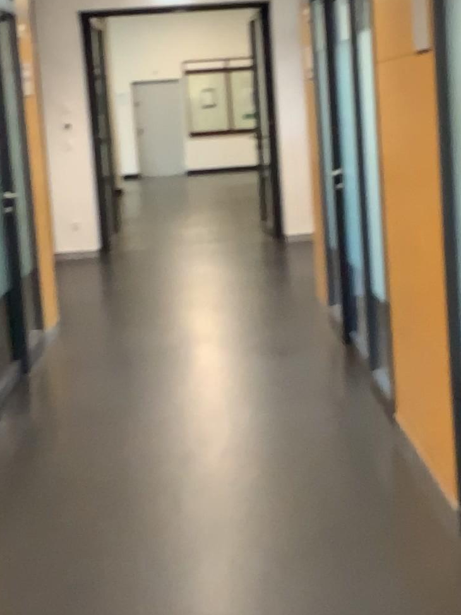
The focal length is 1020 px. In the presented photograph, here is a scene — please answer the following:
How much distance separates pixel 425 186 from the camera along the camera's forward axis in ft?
10.8

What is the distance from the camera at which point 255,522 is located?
11.7 feet

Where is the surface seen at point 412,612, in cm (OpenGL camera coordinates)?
(50, -84, -290)

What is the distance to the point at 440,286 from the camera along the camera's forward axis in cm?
340

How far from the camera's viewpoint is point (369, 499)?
3687mm

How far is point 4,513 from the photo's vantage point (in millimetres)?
3842

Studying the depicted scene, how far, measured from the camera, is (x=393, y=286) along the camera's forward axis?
11.8 feet

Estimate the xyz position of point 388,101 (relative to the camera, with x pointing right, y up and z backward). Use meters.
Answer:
(0.53, 0.69, -3.33)

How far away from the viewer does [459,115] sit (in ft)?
9.71

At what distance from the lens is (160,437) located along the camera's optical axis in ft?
14.8

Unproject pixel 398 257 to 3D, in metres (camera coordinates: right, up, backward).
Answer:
(0.58, 0.17, -3.53)

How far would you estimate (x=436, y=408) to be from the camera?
3.57 m
